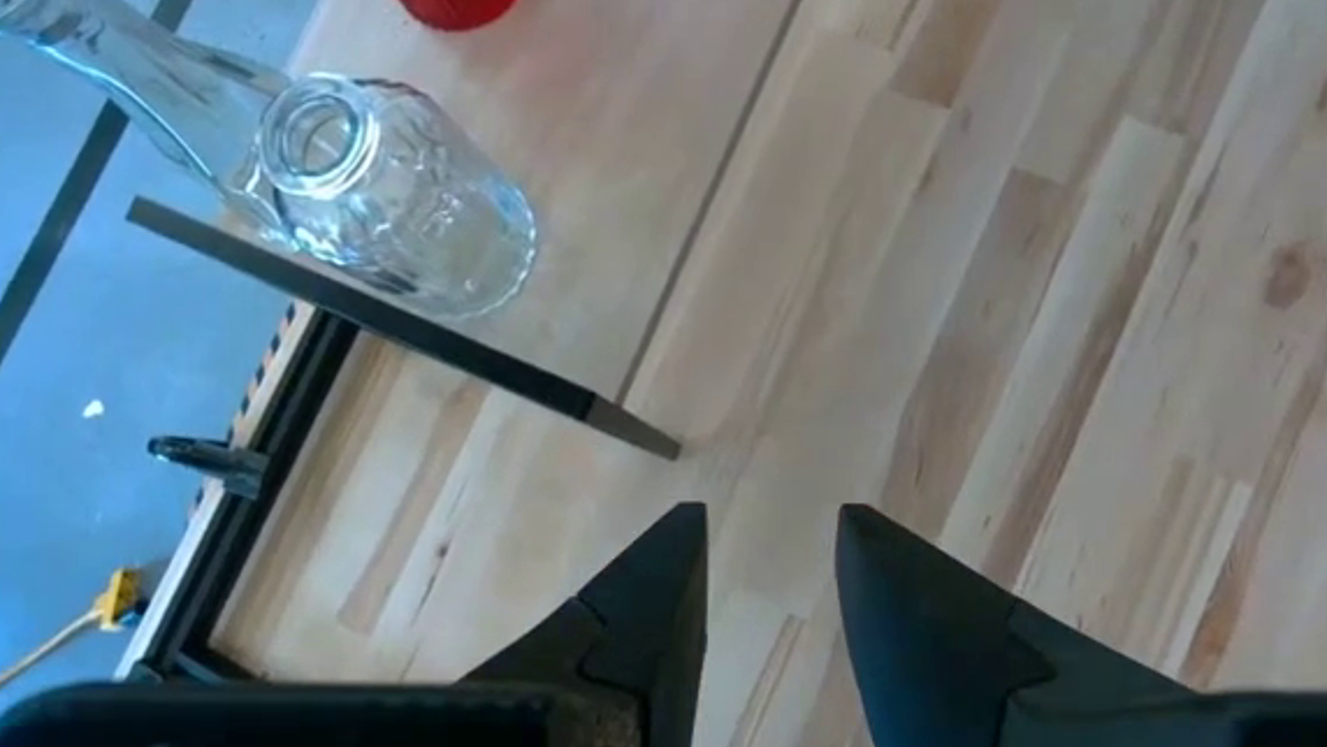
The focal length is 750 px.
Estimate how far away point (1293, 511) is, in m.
0.376
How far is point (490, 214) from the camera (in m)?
0.255
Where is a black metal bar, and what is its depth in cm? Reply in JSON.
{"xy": [395, 323], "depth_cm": 26.2}
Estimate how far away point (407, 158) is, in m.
0.216
